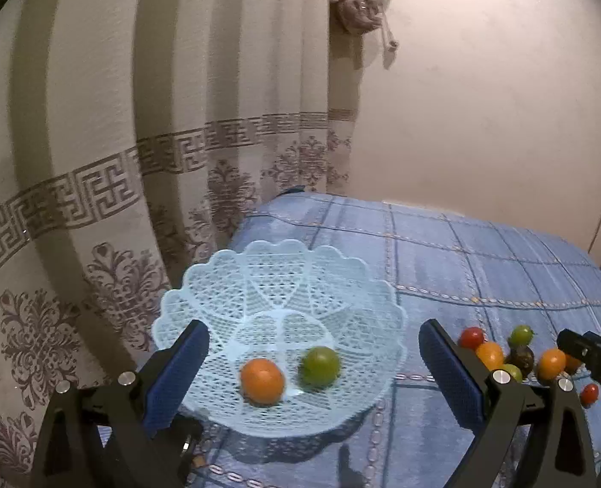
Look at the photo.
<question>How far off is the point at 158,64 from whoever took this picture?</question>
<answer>21.4cm</answer>
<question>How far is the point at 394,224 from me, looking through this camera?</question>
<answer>46.0cm</answer>
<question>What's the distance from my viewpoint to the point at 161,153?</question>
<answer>27.0cm</answer>
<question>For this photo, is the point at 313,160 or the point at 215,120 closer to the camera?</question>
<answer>the point at 215,120</answer>
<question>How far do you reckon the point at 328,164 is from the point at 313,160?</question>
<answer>40.3cm</answer>
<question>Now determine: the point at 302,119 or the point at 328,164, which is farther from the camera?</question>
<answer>the point at 328,164</answer>
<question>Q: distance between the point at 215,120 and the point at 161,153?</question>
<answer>15.4cm</answer>
